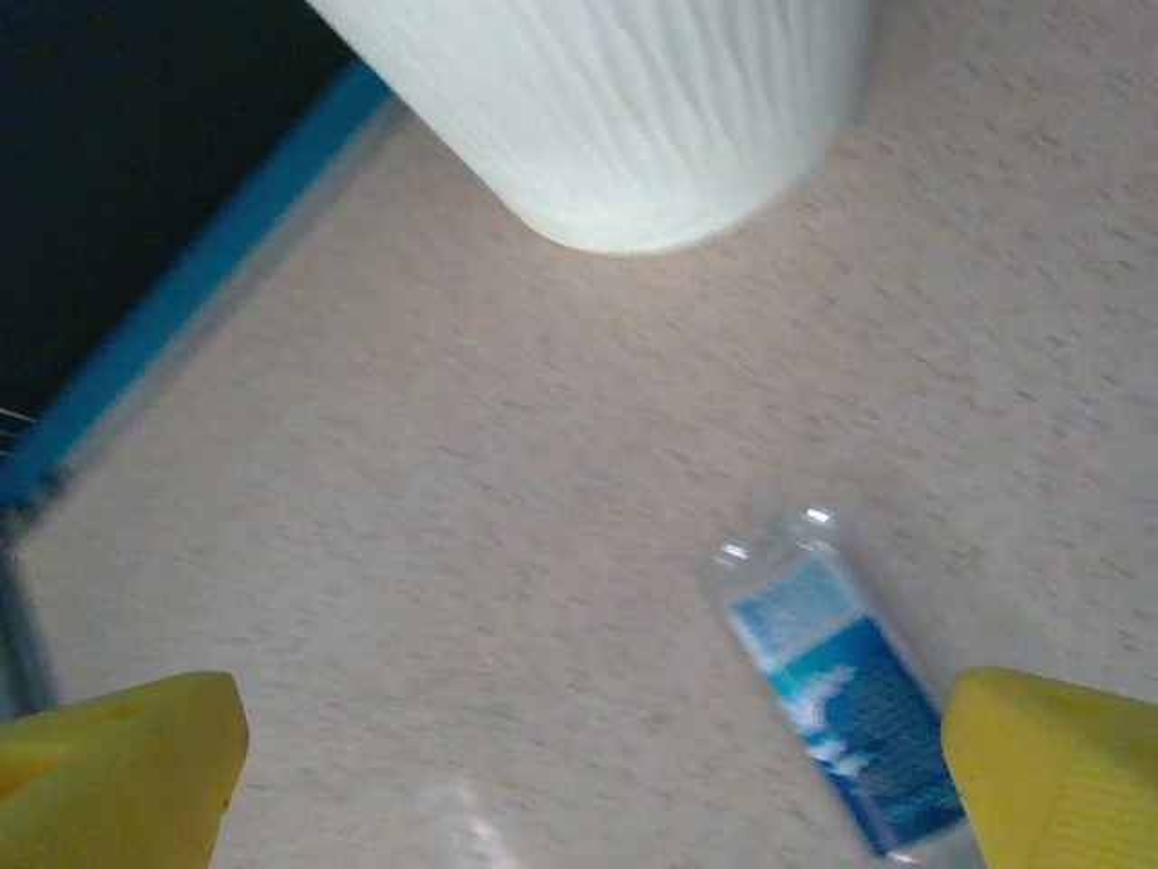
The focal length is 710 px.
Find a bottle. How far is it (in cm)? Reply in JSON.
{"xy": [789, 596], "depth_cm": 24.3}
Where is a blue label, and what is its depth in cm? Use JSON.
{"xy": [865, 723], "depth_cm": 22.0}
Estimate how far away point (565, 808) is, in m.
0.302
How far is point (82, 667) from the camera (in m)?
0.444
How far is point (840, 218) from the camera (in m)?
0.333
